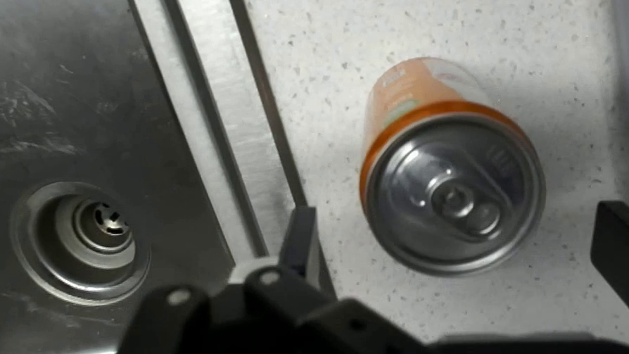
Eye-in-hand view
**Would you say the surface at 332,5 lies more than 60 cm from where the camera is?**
Nope.

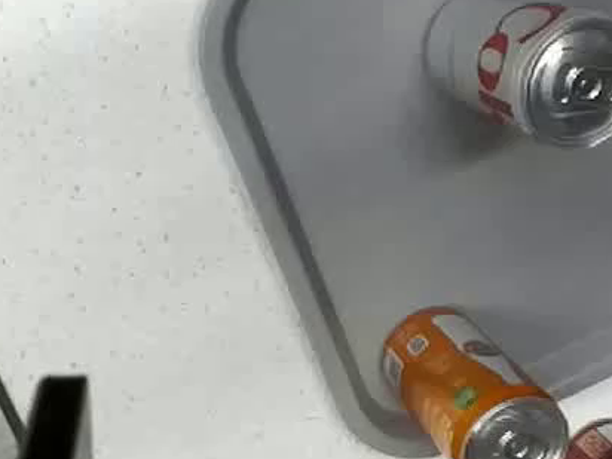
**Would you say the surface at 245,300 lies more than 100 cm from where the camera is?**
Nope.

